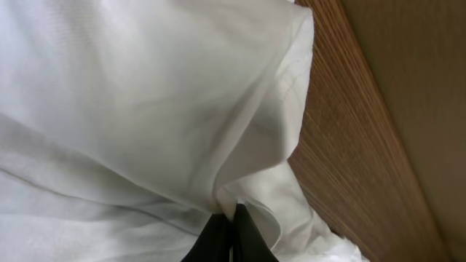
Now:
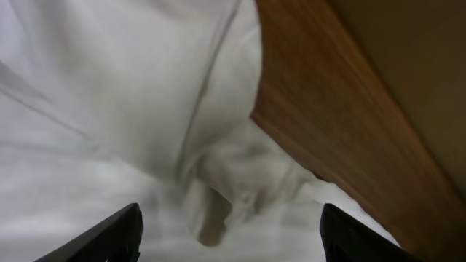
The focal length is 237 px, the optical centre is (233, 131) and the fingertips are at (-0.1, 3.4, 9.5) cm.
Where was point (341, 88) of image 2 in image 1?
[358, 130]
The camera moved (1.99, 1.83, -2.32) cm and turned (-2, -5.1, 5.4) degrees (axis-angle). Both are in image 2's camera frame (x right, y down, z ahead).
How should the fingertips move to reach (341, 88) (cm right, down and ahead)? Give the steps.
Match in image 1: (358, 130)
Lens distortion: small
Without the rotation = (358, 130) rotated by (2, 5.1, -5.4) degrees = (385, 108)
Shift in x = 385 - 341 = 44 px
Pixels from centre = 385 - 233 = 152 px
Depth = (focal length * move right - pixels from centre * move ahead) / shift = (237 * 1.99 - 152 * (-2.32)) / 44 = (471.63 - (-352.64)) / 44 = 824.27 / 44 = 18.7 cm
Right of the camera = (x - centre x) * depth / focal length = (341 - 233) * 18.7 / 237 = 8.5 cm
Down from the camera = (y - centre y) * depth / focal length = (88 - 131) * 18.7 / 237 = -3.4 cm
Offset = (right, down, depth) - fingertips = (8.5, -3.4, 18.7) - (-0.1, 3.4, 9.5) = (8.6, -6.8, 9.2) cm
If I closed now, would that point be between the fingertips? no
